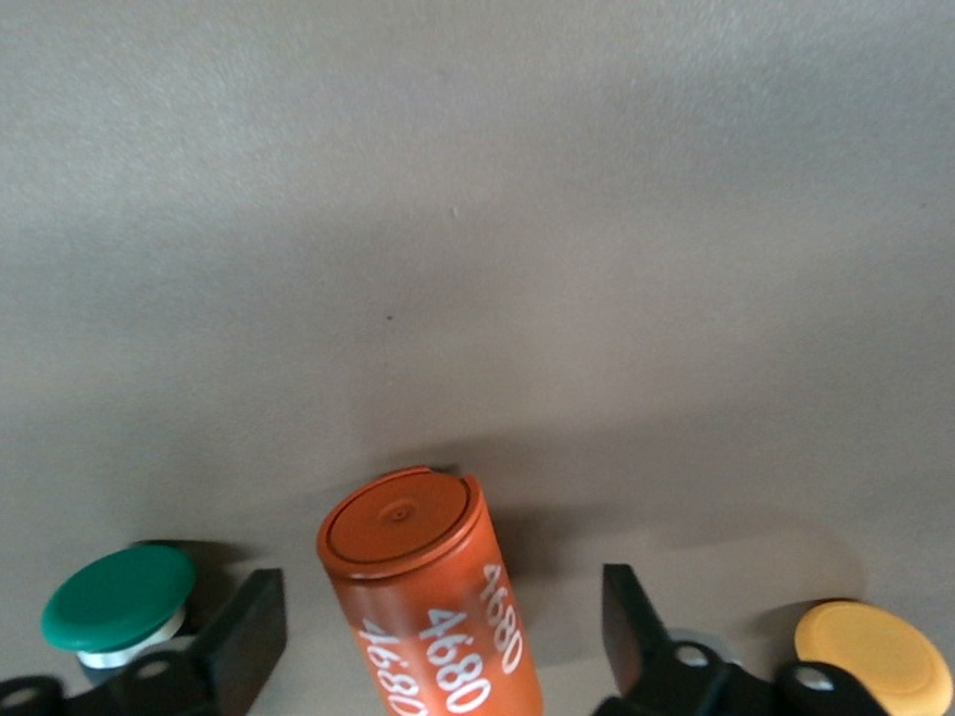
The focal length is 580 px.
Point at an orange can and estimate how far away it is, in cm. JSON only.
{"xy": [433, 612], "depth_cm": 14.2}
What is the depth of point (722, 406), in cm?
16.0
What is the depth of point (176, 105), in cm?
13.6
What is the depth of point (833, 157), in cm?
13.6
